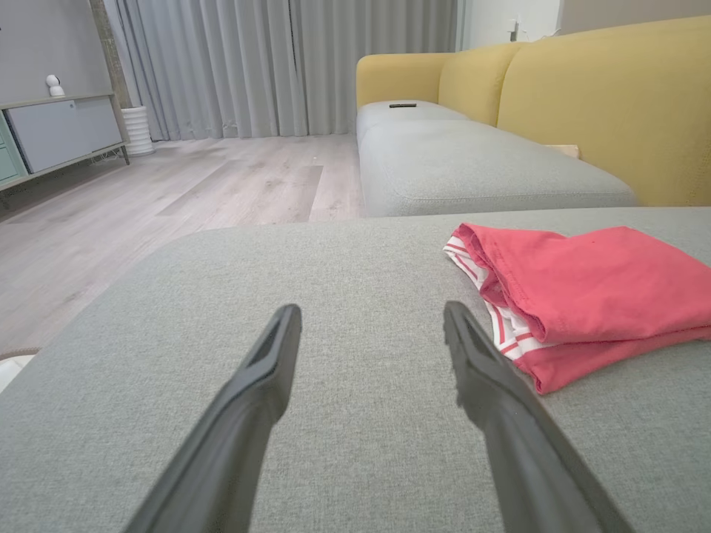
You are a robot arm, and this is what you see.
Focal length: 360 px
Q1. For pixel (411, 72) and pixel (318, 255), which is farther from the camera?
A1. pixel (411, 72)

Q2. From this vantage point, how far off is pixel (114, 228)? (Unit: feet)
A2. 5.3 feet

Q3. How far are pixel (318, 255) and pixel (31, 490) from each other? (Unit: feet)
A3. 1.0 feet

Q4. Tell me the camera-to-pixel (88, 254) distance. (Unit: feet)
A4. 4.5 feet

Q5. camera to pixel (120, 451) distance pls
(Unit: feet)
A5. 0.7 feet

